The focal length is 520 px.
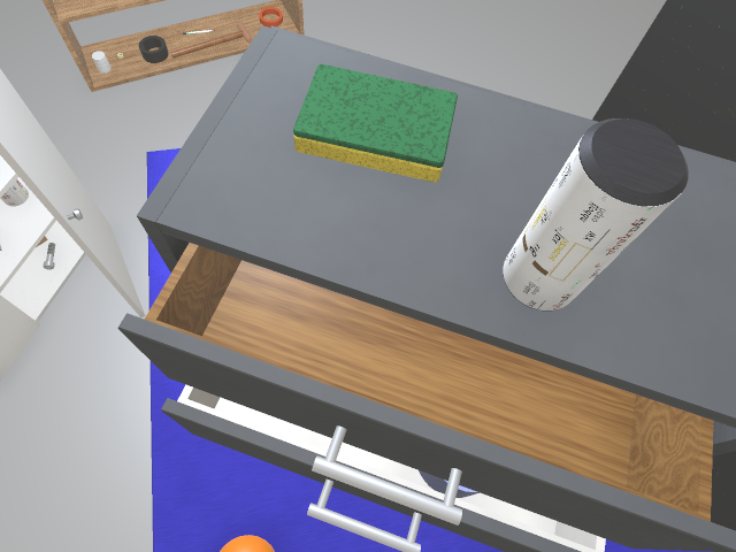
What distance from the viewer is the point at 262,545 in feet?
2.048

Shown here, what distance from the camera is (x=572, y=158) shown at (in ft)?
0.857

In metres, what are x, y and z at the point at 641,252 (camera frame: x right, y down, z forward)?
(0.201, -0.017, 0.383)

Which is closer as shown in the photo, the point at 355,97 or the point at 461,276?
the point at 461,276

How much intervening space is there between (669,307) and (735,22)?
64.6 centimetres

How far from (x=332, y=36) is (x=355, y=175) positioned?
2.129m

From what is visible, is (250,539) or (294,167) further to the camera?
(250,539)

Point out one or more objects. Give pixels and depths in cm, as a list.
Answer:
- can (595, 211): 25.5 cm
- sponge (376, 122): 39.1 cm

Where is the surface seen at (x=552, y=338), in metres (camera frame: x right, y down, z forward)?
(0.123, 0.042, 0.348)

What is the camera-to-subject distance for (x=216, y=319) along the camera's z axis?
0.487 meters

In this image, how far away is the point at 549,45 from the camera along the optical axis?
234.8cm

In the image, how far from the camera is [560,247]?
0.950 feet

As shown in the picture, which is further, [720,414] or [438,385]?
[438,385]

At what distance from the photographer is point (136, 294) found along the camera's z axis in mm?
1659

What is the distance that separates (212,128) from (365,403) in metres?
0.243

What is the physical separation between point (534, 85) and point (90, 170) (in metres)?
1.803

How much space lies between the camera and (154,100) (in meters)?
2.055

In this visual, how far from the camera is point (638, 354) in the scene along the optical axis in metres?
0.347
